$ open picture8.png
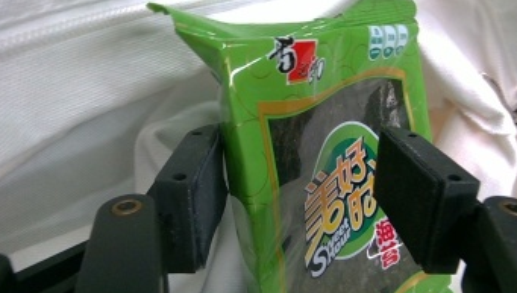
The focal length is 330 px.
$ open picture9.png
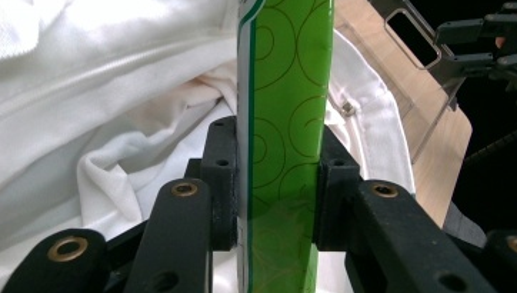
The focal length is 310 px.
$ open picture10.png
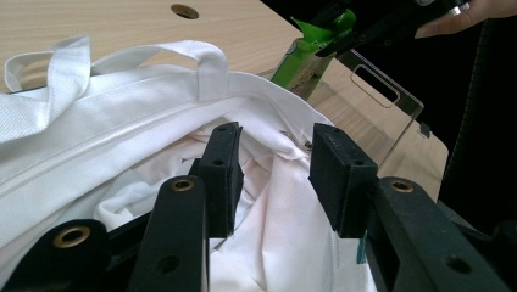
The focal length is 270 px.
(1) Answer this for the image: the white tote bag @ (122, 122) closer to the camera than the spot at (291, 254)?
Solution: Yes.
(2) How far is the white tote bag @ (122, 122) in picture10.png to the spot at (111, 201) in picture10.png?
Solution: 5.8 cm.
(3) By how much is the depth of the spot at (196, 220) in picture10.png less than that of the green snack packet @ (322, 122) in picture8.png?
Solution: 4.0 cm.
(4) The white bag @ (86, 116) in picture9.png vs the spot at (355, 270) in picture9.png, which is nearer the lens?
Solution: The spot at (355, 270) in picture9.png.
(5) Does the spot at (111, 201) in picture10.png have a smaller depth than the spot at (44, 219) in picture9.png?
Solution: No.
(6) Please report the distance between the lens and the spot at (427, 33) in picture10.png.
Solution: 24.1 cm.
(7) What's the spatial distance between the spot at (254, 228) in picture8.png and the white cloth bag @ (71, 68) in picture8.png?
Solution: 6.8 cm.
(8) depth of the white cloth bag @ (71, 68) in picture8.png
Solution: 9.5 cm.
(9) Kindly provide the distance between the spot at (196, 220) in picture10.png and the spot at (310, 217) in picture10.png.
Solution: 18.2 cm.
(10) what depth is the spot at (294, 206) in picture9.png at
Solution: 8.8 cm.
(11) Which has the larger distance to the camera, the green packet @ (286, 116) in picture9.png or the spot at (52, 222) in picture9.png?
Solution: The spot at (52, 222) in picture9.png.
